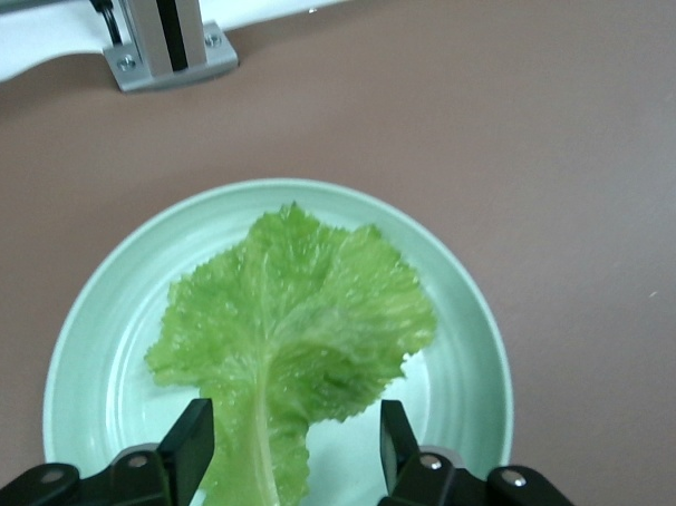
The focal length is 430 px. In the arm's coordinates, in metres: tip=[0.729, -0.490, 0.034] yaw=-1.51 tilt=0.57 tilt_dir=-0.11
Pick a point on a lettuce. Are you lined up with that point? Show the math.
Lettuce: at (292, 336)
Where the gripper would land: (293, 441)
Gap right in the picture ≈ -0.001 m
Gap up in the picture ≈ 0.044 m
Picture right, in the arm's axes = (cos(yaw), sin(yaw)) = (cos(-1.51), sin(-1.51)) = (0.061, -0.998)
Picture up, in the arm's axes = (-sin(yaw), cos(yaw)) = (0.998, 0.061)
Move = gap right × picture right + gap up × picture up = -0.001 × (0.061, -0.998) + 0.044 × (0.998, 0.061) = (0.044, 0.004) m
New position = tip + move = (0.729, -0.490) + (0.044, 0.004) = (0.773, -0.486) m
Length of the move = √(0.044² + 0.004²) = 0.044 m
Lined up (within 0.02 m)? 0.044 ≥ 0.02, so no
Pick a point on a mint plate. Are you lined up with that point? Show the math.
Mint plate: at (471, 336)
Where the gripper would land: (293, 441)
Gap right in the picture ≈ 0.086 m
Gap up in the picture ≈ 0.048 m
Picture right, in the arm's axes = (cos(yaw), sin(yaw)) = (cos(-1.51), sin(-1.51)) = (0.061, -0.998)
Picture up, in the arm's axes = (-sin(yaw), cos(yaw)) = (0.998, 0.061)
Move = gap right × picture right + gap up × picture up = 0.086 × (0.061, -0.998) + 0.048 × (0.998, 0.061) = (0.053, -0.083) m
New position = tip + move = (0.729, -0.490) + (0.053, -0.083) = (0.782, -0.573) m
Length of the move = √(0.053² + (-0.083)²) = 0.098 m
Lined up (within 0.02 m)? 0.098 ≥ 0.02, so no
